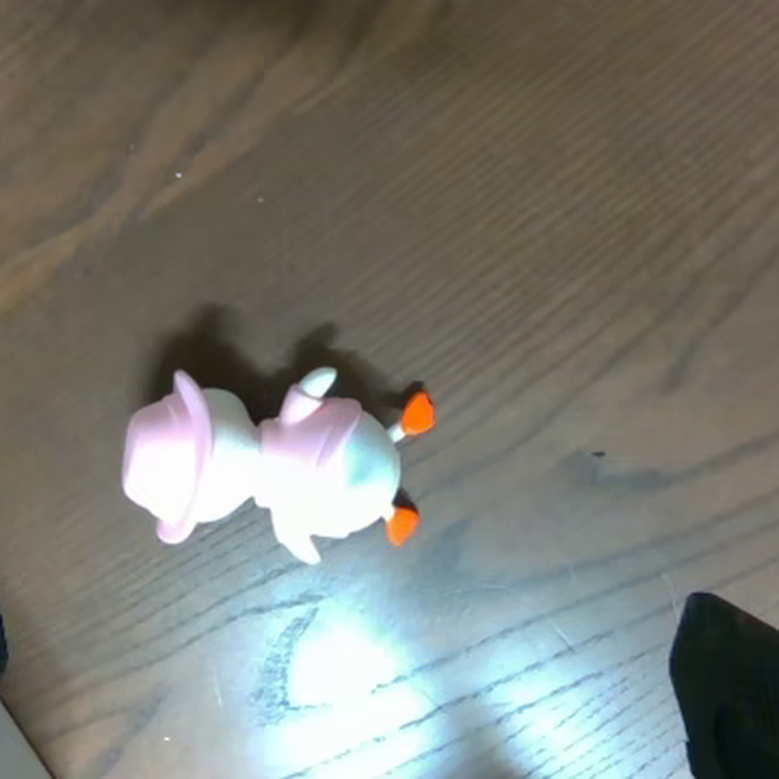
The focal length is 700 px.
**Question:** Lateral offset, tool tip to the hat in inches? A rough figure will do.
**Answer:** Left by 2 in

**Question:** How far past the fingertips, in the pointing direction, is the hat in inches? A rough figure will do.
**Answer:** 6 in

